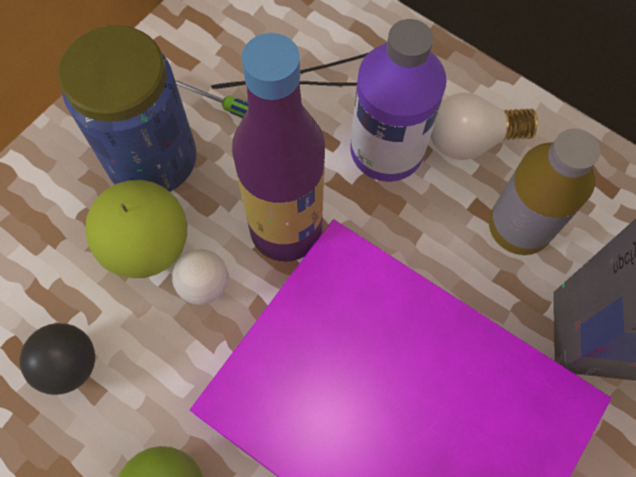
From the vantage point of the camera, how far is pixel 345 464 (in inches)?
18.75

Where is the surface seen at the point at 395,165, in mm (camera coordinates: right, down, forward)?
(63, -59, 558)

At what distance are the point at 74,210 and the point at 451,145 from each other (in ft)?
1.040

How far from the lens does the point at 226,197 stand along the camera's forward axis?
57.9 centimetres

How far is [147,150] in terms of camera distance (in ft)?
1.656

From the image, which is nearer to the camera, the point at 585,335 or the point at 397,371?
the point at 585,335

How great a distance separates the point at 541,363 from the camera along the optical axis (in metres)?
0.503

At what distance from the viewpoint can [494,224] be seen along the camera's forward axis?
0.556 metres

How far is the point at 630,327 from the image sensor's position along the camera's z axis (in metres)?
0.401

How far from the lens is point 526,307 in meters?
0.546

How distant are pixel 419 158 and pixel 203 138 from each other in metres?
0.188

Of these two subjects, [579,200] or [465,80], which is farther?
[465,80]

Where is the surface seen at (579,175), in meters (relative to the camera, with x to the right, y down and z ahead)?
(0.174, -0.042, 0.455)

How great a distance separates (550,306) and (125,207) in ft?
1.103

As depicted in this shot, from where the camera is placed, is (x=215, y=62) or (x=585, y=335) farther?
(x=215, y=62)

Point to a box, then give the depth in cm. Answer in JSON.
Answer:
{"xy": [393, 380], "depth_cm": 49.8}

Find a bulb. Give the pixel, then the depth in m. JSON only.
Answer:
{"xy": [478, 125], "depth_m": 0.547}

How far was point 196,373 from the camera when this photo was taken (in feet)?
1.719

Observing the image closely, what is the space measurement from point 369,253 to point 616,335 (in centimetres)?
18.9
